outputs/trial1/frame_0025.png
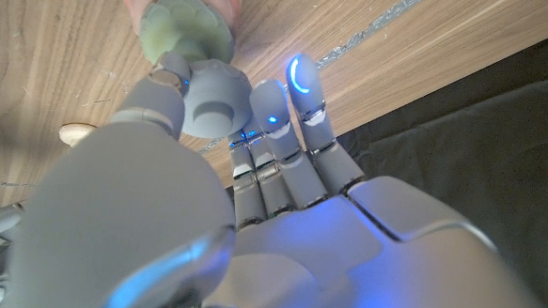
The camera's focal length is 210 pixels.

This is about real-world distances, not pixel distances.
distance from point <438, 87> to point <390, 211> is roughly 0.474 m
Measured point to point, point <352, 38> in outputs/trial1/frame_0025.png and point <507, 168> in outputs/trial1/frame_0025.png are 0.331 m apart.
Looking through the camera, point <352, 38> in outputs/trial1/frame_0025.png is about 0.268 m away.
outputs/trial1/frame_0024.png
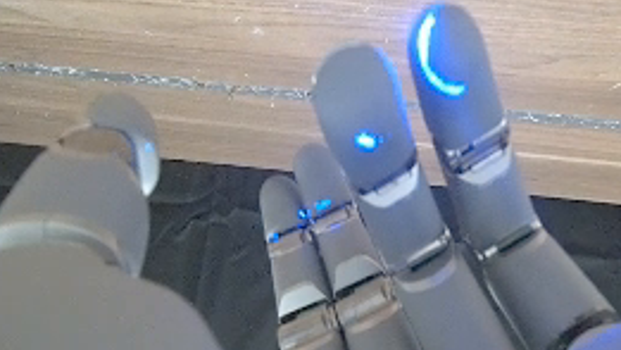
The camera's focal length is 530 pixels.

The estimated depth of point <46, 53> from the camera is 0.409 m.
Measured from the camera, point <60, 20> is 0.350 m away.
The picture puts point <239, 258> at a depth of 0.657 m.
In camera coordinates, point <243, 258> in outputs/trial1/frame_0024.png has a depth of 0.656 m.
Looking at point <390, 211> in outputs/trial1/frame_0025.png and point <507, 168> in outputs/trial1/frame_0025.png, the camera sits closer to point <390, 211> in outputs/trial1/frame_0025.png.
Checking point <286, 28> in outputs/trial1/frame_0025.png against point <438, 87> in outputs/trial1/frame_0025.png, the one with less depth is point <286, 28> in outputs/trial1/frame_0025.png.
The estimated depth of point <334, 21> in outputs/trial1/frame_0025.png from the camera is 0.243 m.
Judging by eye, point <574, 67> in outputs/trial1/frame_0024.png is 0.295 m from the camera.
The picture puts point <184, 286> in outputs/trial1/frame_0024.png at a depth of 0.661 m.
